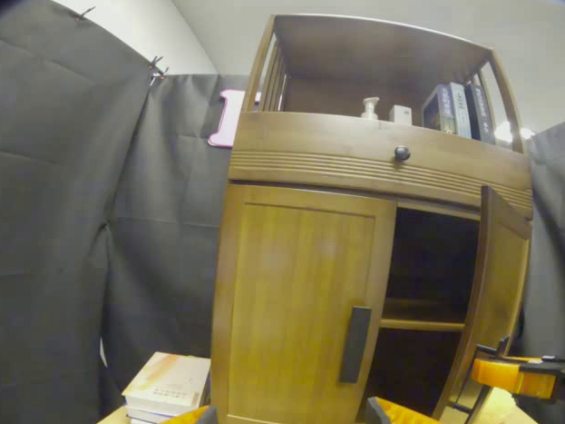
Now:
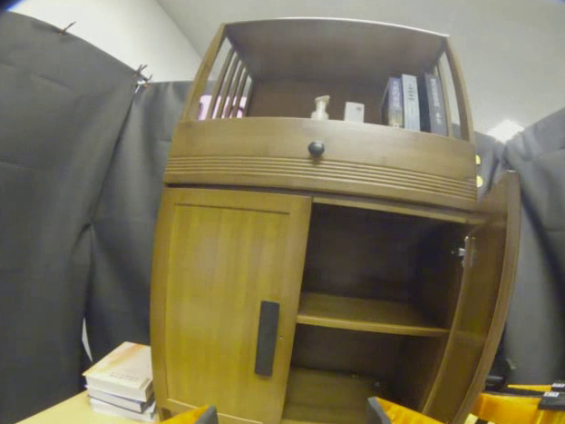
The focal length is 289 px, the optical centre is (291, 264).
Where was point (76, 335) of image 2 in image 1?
[93, 346]
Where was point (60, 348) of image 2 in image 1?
[76, 360]
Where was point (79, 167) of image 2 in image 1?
[95, 162]
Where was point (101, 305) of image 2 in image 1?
[120, 313]
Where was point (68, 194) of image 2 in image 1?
[84, 191]
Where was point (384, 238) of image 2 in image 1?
[426, 240]
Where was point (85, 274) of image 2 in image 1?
[103, 278]
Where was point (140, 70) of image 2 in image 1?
[155, 62]
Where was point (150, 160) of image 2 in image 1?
[171, 156]
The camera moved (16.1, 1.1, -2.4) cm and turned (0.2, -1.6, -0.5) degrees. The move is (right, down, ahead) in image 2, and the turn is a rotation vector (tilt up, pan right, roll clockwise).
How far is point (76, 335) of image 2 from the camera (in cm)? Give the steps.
Match in image 1: (93, 346)
Lens distortion: too large to triangulate
Estimated depth: about 92.0 cm
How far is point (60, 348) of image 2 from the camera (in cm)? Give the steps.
Match in image 1: (76, 360)
Lens distortion: too large to triangulate
Estimated depth: about 82.7 cm
